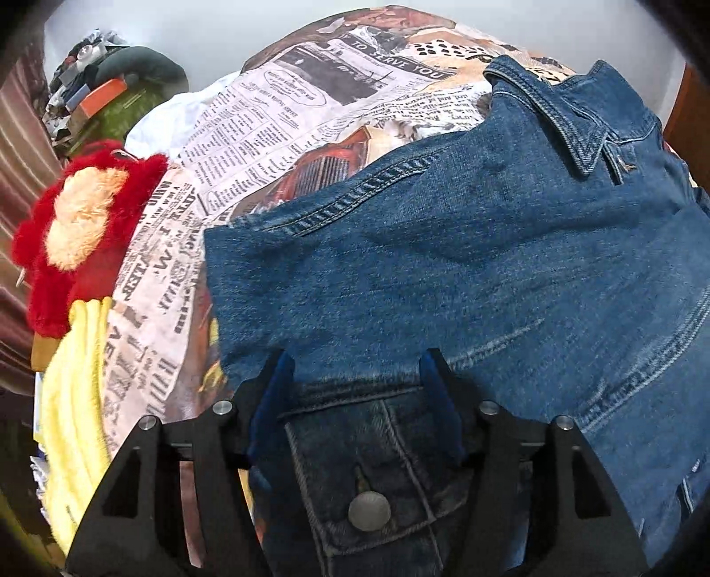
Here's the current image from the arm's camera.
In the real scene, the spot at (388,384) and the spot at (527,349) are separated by 6 centimetres, point to point.
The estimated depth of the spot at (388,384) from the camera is 10 centimetres.
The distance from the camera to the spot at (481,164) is 12 centimetres.
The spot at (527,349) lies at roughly 10 centimetres from the camera.
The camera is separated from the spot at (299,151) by 22 centimetres.
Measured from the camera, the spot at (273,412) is 8 centimetres away.
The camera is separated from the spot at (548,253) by 11 centimetres.
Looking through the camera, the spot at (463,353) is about 10 centimetres away.
